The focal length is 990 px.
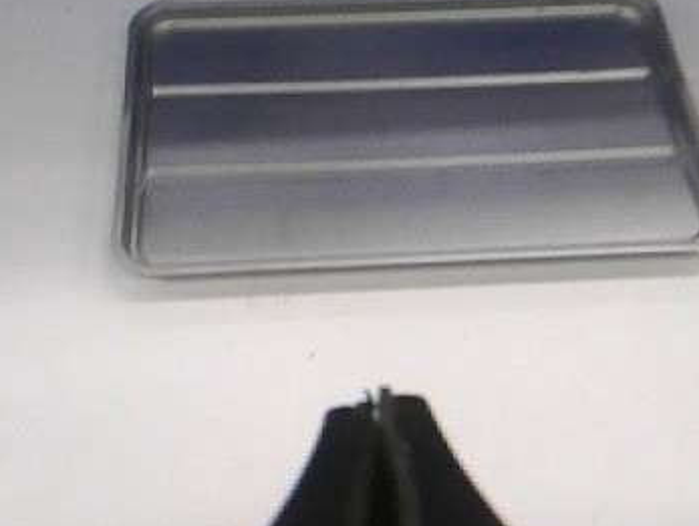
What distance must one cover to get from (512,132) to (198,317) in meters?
0.150

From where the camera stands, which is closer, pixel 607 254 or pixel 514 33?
pixel 607 254

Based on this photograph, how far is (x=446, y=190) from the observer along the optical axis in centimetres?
39.1

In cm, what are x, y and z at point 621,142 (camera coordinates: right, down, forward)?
(11.2, -5.0, 40.6)

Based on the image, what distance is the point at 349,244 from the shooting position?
0.377 metres

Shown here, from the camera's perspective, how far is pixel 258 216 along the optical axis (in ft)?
1.260

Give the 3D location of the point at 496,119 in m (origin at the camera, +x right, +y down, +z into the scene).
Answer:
(0.061, -0.060, 0.411)

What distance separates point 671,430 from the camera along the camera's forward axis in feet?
1.115

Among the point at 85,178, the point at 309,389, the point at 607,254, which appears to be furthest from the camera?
the point at 85,178

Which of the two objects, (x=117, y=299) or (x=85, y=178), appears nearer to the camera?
(x=117, y=299)

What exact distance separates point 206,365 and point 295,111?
120 mm

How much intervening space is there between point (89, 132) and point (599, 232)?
0.210 meters

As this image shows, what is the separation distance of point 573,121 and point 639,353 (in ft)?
0.350

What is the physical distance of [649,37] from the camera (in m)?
0.434

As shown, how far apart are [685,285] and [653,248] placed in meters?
0.018

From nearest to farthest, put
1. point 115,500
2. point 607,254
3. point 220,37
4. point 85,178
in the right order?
point 115,500 → point 607,254 → point 85,178 → point 220,37

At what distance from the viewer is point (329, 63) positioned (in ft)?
1.404

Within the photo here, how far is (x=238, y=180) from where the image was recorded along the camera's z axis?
1.291 feet

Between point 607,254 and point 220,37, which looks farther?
point 220,37

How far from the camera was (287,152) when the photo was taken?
0.401 m

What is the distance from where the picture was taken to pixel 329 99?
0.416 meters

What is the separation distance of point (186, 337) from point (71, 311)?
0.143 feet

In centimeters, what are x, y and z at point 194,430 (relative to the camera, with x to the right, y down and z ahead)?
(-5.2, 5.6, 33.9)
